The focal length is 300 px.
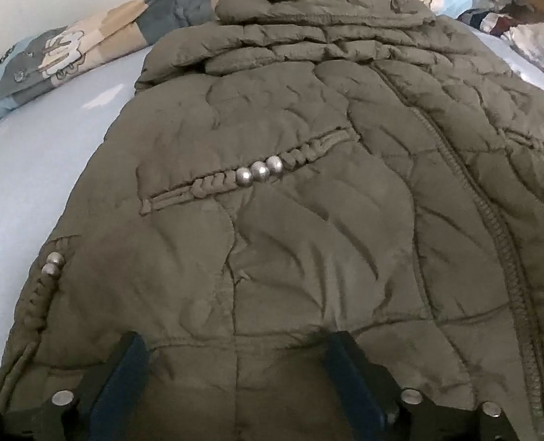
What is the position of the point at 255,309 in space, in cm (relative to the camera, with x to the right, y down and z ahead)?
(-0.6, 3.5, 11.6)

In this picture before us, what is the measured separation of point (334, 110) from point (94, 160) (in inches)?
7.28

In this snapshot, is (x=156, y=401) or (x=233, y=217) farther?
(x=233, y=217)

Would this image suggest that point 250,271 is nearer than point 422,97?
Yes

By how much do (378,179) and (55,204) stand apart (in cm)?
27.2

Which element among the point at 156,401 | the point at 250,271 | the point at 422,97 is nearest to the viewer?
the point at 156,401

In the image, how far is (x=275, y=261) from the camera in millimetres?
129

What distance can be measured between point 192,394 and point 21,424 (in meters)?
0.064

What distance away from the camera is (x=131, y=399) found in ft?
0.247

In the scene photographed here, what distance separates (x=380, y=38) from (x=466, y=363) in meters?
0.297

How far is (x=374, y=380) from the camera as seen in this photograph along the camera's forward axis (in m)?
0.074

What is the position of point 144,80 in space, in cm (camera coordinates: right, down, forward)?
(-13.8, -16.3, 29.1)

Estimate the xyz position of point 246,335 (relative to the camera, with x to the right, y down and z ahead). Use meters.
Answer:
(-0.009, 0.044, 0.109)

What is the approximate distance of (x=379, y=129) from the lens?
0.178 metres

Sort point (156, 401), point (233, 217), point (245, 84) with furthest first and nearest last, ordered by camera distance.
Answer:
point (245, 84), point (233, 217), point (156, 401)

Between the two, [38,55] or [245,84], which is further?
[38,55]

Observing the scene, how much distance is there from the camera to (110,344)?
0.355 ft

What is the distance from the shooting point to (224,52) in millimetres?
273

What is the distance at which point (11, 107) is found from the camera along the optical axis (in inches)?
21.89

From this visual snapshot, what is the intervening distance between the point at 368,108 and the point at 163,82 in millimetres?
212

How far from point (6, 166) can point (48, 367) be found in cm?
43.0

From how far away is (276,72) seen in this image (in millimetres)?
247

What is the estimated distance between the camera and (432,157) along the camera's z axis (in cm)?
15.8
